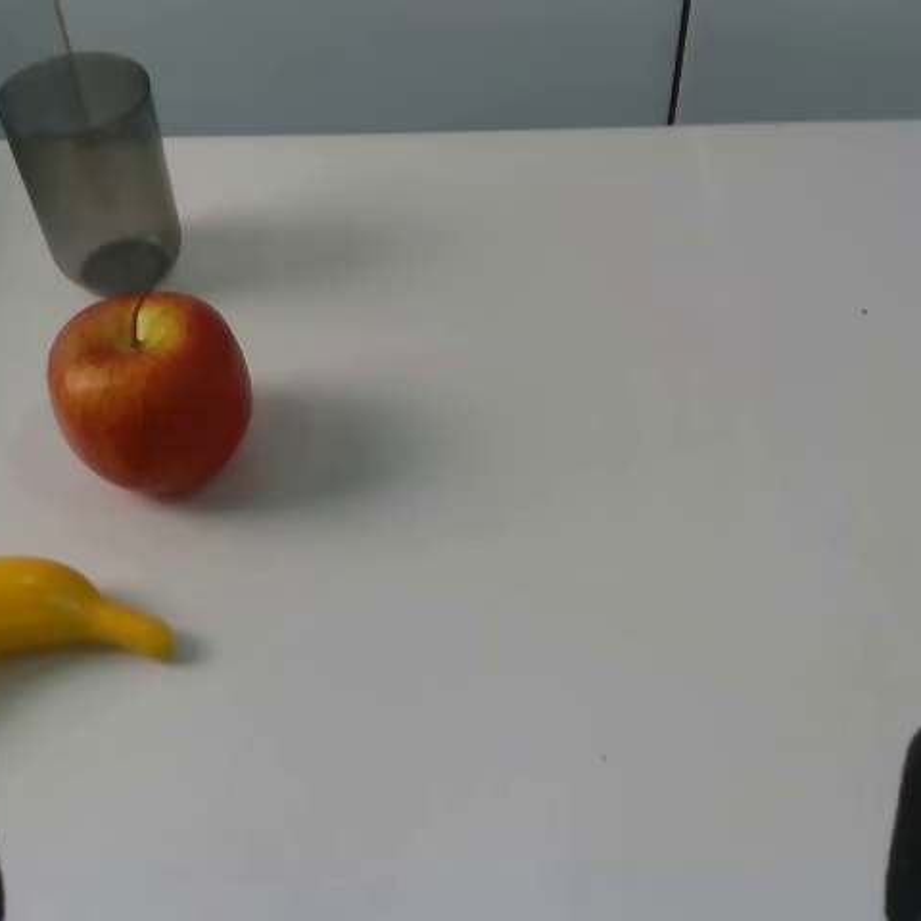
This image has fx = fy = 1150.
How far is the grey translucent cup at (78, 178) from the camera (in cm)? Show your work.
Physical size ≈ 6.4 cm
Edge pixels: (28, 189), (163, 160)
Size in pixels = √((163 - 28)² + (189 - 160)²) = 138 px
Depth = focal length · physical size / size in pixels = 1150 · 6.4 / 138 = 53.3 cm
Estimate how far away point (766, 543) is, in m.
0.448
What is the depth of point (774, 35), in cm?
64.2
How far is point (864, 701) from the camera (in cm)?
40.2
